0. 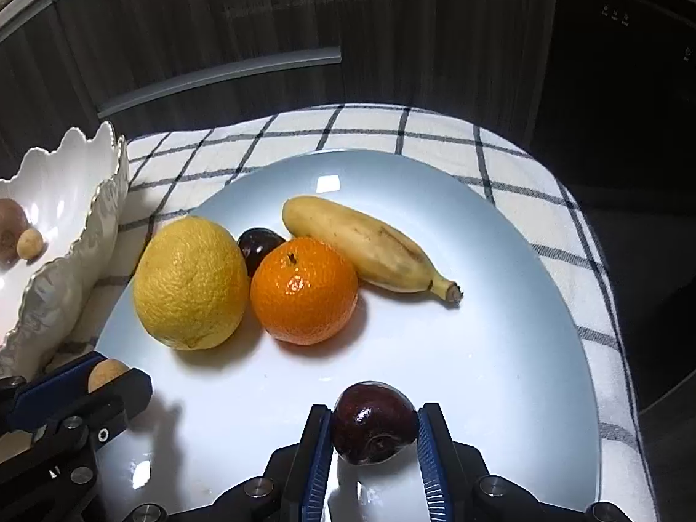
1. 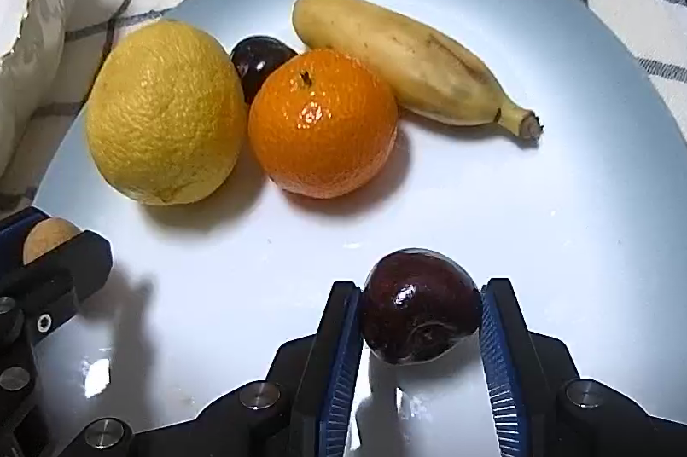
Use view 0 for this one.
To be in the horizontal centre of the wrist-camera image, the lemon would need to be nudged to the right.
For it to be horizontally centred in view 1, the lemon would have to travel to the right.
